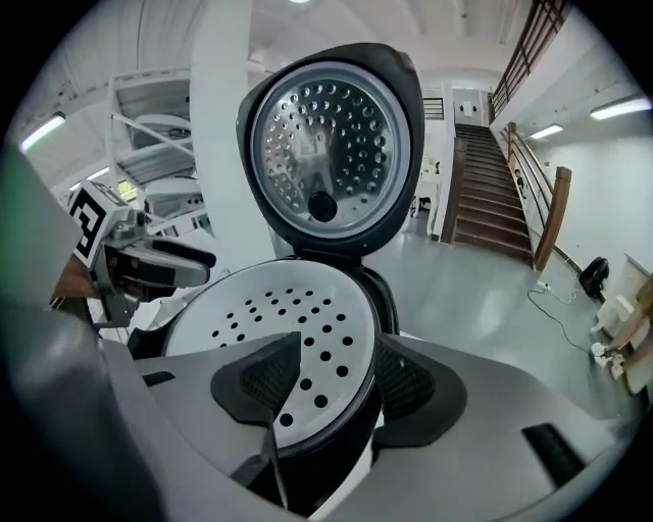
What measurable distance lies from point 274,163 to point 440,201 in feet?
6.817

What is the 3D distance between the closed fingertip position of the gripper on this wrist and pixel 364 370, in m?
0.052

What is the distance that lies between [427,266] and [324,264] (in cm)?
159.0

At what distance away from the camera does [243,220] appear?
2.292 ft

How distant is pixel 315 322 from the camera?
18.3cm

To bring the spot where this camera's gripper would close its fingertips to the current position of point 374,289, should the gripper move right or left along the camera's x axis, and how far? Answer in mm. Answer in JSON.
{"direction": "right", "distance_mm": 58}

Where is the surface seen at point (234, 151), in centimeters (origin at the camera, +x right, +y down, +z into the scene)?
(-46.3, -50.0, 55.0)

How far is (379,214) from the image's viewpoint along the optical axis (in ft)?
0.584

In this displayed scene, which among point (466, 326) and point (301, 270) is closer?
point (301, 270)

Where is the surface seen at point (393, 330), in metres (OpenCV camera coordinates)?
(0.061, 0.074, 0.144)

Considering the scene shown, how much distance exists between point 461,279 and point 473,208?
132.7cm

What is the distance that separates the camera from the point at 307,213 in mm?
231

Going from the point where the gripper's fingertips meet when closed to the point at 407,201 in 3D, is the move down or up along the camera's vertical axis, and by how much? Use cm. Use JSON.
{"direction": "up", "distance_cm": 11.4}

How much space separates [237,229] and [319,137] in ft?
2.315

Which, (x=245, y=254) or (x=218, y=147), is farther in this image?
(x=245, y=254)

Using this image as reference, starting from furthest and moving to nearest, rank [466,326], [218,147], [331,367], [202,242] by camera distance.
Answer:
1. [202,242]
2. [466,326]
3. [218,147]
4. [331,367]

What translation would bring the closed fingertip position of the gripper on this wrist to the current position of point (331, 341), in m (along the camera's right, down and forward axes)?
(0.003, 0.039, 0.053)

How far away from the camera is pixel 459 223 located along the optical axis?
68.74 inches

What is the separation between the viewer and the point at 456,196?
144.1 centimetres

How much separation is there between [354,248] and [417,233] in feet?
7.361

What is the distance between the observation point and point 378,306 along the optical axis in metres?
0.162

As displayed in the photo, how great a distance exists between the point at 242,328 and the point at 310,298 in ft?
0.342

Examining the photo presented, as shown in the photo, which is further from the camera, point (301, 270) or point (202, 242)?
point (202, 242)

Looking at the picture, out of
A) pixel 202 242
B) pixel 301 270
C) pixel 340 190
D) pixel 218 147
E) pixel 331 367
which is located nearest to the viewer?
pixel 331 367

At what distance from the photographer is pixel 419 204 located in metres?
2.822

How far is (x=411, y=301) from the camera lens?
3.770ft

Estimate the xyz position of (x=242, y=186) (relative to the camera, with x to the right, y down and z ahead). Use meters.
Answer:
(-0.447, -0.357, 0.641)
